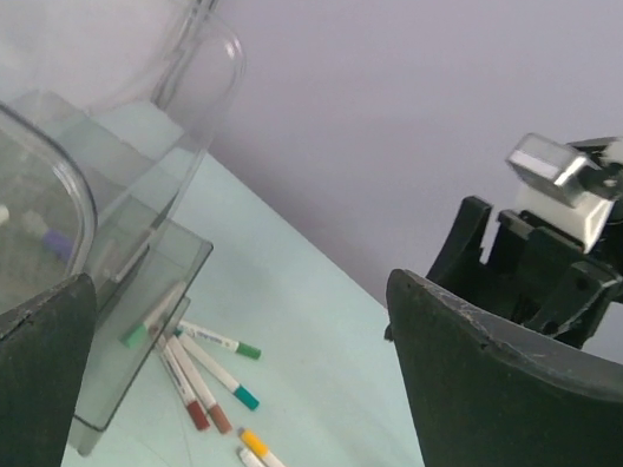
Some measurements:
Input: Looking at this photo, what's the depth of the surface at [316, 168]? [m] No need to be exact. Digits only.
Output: 0.83
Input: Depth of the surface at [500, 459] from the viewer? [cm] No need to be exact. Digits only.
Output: 9
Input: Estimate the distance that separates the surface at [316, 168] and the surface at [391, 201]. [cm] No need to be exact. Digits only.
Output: 13
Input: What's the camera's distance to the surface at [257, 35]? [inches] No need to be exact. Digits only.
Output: 31
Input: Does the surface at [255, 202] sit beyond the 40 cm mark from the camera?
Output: yes
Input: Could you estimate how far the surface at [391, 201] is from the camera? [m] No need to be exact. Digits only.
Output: 0.80
